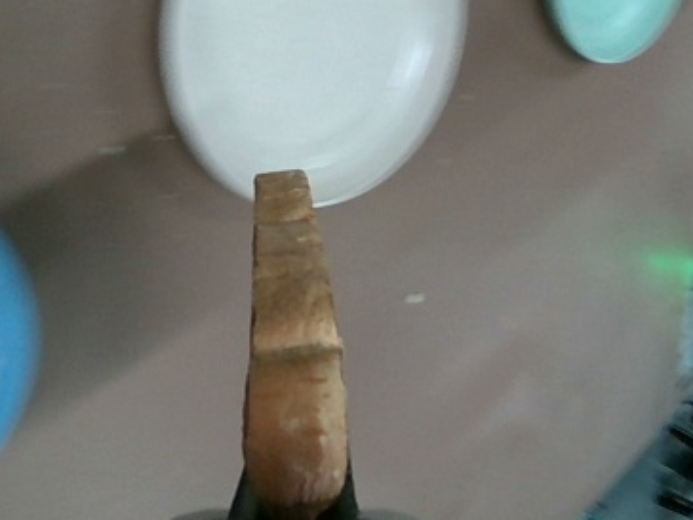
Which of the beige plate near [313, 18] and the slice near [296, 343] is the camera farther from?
The beige plate.
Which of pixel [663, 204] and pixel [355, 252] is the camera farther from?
Pixel [663, 204].
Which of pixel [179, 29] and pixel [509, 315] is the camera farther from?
Pixel [509, 315].
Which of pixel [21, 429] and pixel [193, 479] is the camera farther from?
Pixel [193, 479].
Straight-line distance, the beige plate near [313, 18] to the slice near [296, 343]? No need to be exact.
~305 mm.
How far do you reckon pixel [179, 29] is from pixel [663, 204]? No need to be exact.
~626 mm.
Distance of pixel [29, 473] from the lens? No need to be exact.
~407 mm.
